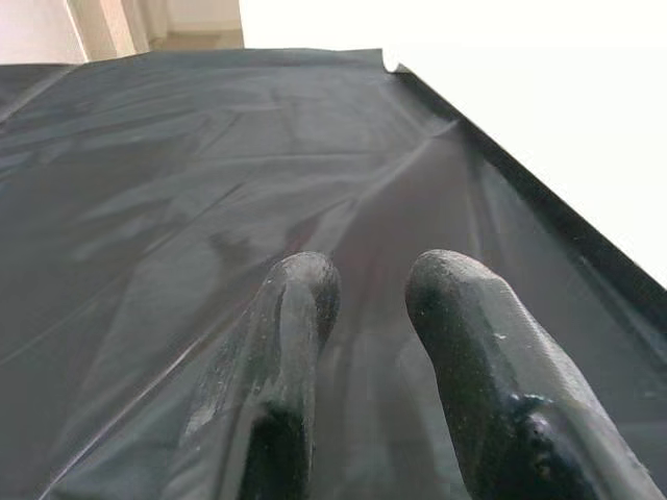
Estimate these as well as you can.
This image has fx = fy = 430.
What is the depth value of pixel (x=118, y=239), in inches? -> approx. 9.2 inches
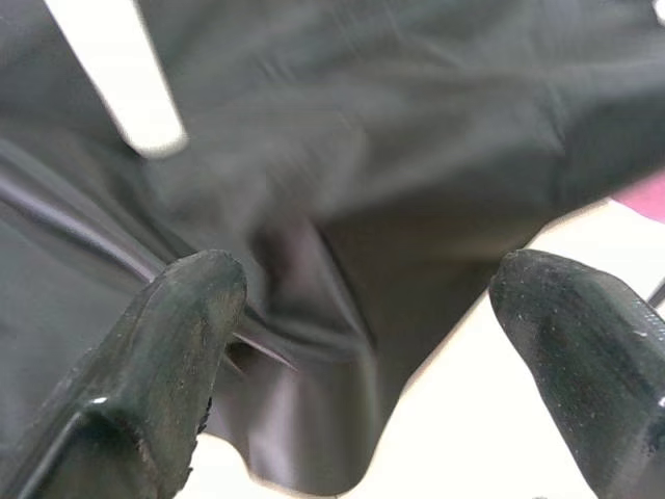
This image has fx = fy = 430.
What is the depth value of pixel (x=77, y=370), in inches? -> approx. 2.4 inches
